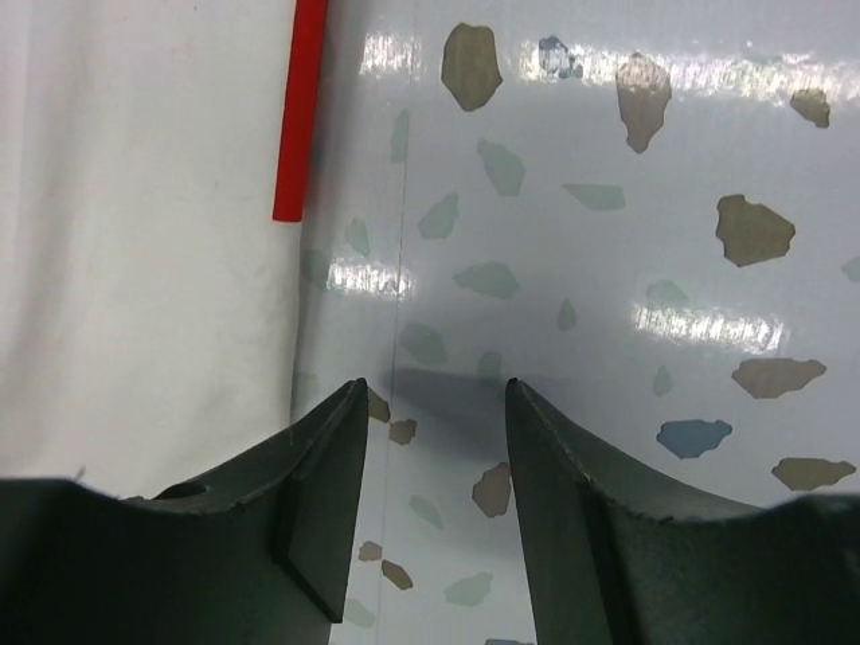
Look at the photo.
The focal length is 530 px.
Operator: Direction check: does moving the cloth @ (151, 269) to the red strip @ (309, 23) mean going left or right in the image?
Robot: right
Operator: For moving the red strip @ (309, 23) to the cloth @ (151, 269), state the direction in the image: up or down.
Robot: down
